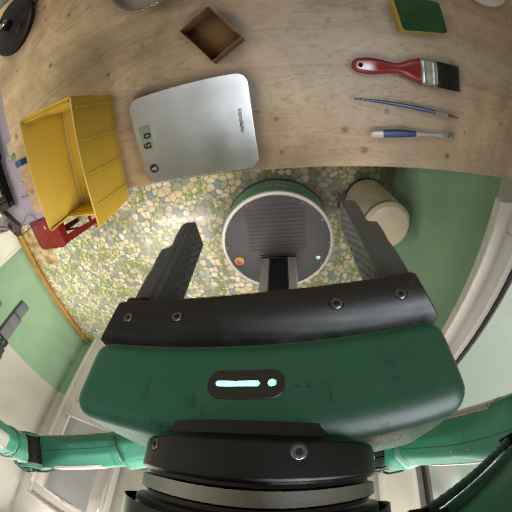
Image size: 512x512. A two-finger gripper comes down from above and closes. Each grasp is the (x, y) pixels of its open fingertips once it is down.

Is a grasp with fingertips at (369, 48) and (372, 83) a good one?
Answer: No

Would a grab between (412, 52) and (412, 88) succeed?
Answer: Yes

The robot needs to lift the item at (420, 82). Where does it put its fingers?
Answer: [[406, 86], [420, 52]]

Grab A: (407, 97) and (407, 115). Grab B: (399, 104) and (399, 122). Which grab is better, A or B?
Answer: A

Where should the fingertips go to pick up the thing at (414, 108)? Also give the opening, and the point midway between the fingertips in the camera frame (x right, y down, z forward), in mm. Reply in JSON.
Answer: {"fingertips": [[412, 115], [413, 98]], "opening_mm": 32, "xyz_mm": [281, -267, 334]}

